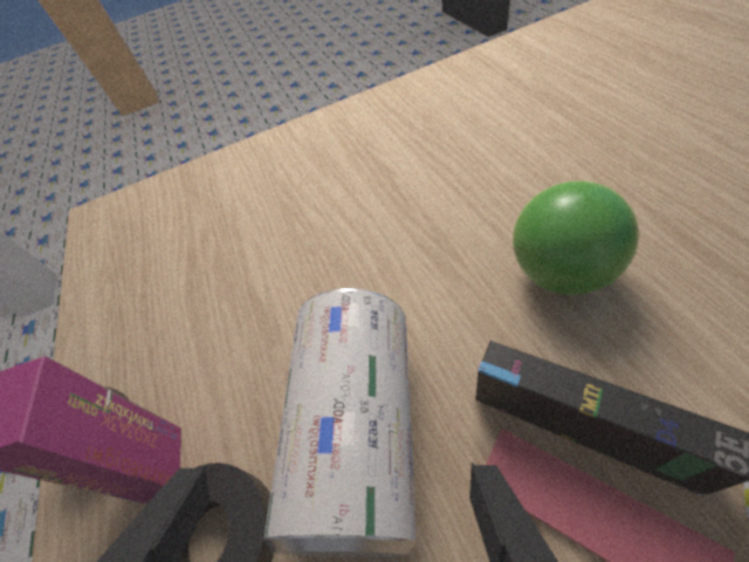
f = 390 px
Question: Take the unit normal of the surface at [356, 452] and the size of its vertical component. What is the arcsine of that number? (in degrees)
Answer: 68

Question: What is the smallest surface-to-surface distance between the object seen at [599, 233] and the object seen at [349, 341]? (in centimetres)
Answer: 8

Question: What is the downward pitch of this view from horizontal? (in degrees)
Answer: 52

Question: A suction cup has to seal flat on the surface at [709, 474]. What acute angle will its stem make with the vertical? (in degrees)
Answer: 90

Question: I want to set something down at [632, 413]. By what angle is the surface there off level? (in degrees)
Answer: 0

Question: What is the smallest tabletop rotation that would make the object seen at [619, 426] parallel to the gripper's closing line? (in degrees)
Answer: 29

